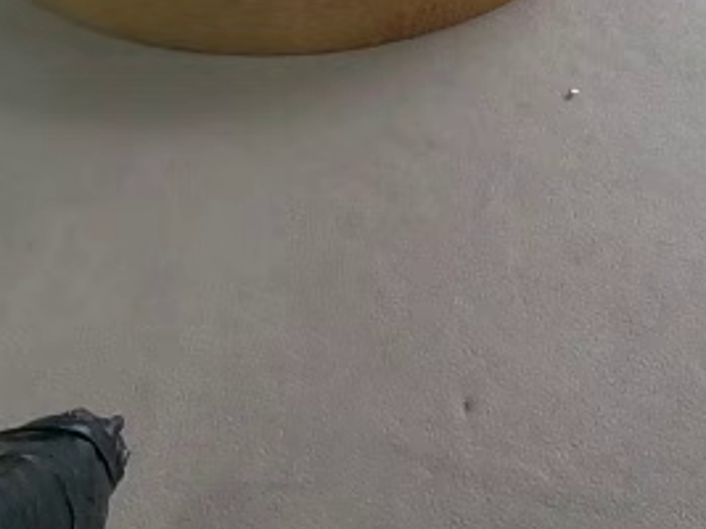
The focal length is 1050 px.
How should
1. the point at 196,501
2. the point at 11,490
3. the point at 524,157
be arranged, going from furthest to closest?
the point at 524,157 → the point at 196,501 → the point at 11,490

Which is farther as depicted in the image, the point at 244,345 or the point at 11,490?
the point at 244,345

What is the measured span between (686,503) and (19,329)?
91 mm

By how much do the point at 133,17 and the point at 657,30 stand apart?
0.292ft

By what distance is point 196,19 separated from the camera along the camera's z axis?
179 mm

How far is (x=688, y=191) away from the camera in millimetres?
157

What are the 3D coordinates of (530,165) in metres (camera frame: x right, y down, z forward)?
(0.027, -0.015, 0.161)

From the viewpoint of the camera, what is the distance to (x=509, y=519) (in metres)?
0.12

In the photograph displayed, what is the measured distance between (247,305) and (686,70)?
0.274ft

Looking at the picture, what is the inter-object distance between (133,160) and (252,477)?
0.06m

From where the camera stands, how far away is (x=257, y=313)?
0.474ft

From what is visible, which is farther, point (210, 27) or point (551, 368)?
point (210, 27)

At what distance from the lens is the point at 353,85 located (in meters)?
0.17

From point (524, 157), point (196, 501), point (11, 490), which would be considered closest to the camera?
point (11, 490)

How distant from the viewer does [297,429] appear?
0.433 feet

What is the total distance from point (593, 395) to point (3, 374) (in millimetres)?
78

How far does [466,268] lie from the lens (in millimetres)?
148

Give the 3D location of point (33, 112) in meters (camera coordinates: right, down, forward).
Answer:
(-0.052, -0.025, 0.174)

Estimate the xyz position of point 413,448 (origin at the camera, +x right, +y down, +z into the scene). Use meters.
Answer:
(0.008, 0.023, 0.129)

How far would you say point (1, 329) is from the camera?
14.5cm

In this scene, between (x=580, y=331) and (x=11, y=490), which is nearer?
(x=11, y=490)

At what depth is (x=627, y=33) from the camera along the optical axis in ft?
0.59

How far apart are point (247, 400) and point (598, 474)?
4.6cm
